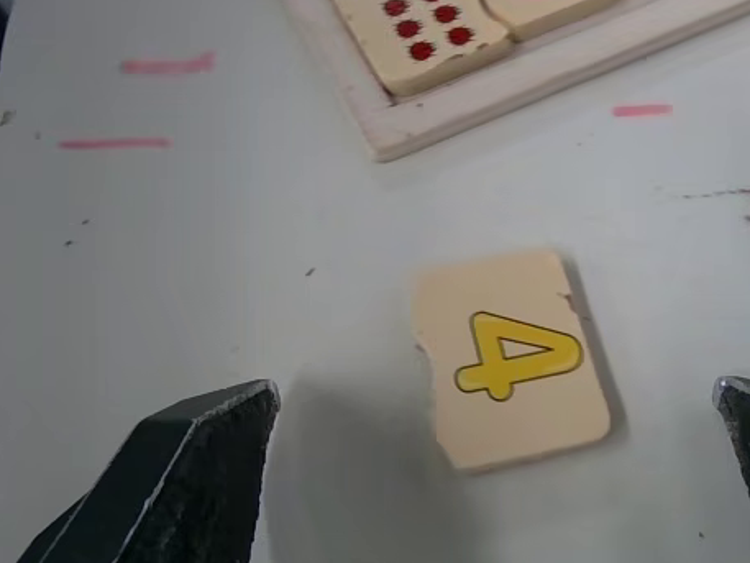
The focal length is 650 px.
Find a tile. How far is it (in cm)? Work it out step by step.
Position in the image: (519, 396)
Endpoints: (483, 259), (530, 457)
Span in the image = √((530 - 483)² + (457 - 259)²) = 204 px
Real span ≈ 3.6 cm
Distance from the camera = focal length · real span / span in the image = 650 · 3.6 / 204 = 11.5 cm
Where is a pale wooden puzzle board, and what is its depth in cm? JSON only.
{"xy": [650, 22], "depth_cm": 13.1}
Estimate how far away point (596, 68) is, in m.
0.130
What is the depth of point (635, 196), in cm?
12.1
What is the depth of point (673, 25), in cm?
13.1
